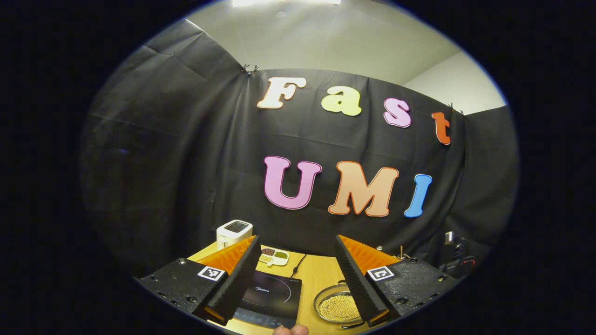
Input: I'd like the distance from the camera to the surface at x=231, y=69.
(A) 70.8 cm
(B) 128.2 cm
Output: A
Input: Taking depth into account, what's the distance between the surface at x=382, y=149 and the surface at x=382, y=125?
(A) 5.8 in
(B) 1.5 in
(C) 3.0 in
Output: A
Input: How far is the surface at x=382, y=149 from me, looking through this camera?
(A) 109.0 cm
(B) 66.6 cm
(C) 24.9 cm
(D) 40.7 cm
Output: B
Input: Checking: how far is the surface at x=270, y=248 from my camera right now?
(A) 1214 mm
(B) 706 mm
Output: B
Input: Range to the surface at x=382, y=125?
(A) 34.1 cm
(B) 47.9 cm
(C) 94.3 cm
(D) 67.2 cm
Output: D
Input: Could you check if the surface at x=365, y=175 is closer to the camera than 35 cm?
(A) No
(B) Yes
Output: A
